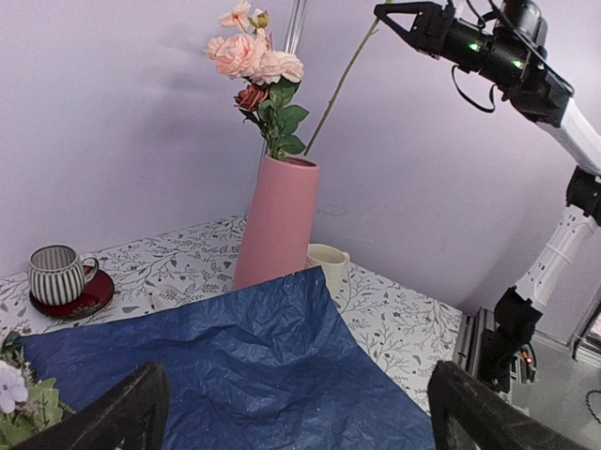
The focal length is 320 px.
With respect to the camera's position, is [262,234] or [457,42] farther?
[262,234]

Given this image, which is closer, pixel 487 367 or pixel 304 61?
pixel 487 367

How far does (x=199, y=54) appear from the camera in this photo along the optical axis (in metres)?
0.645

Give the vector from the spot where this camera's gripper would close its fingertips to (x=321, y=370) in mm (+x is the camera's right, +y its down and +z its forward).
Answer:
(36, 174, 351)

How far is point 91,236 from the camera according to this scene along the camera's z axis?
22.90 inches

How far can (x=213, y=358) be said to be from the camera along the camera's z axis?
0.403 m

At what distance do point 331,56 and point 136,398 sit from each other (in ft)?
3.017

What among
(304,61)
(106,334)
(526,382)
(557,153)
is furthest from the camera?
(304,61)

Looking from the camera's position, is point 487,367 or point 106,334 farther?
point 487,367

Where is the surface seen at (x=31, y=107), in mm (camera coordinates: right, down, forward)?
(-452, -193, 389)

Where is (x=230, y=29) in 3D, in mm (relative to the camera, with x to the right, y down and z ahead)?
(-165, -473, 682)

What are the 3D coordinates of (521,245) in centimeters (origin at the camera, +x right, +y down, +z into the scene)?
(54.5, 5.9, 64.7)

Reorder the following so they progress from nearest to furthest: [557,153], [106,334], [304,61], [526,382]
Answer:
[106,334], [526,382], [557,153], [304,61]

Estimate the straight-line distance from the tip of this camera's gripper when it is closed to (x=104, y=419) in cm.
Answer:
6.0

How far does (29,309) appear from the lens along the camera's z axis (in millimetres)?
385

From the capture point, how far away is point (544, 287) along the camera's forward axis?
437 millimetres

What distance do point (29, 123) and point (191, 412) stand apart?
1.715 ft

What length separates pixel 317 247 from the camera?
2.250ft

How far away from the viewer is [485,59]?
0.998 feet

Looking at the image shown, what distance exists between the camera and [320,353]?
48.0 centimetres

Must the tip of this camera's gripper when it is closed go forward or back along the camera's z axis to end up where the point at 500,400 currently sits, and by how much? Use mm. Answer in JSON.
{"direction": "back", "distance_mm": 32}

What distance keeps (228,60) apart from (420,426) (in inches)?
22.84

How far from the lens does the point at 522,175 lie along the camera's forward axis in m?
0.619

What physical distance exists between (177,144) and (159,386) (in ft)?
2.280

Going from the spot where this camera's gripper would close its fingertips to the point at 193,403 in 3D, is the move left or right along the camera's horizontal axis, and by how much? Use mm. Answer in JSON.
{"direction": "left", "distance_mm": 131}

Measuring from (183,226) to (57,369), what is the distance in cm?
53.2

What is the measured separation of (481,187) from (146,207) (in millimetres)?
792
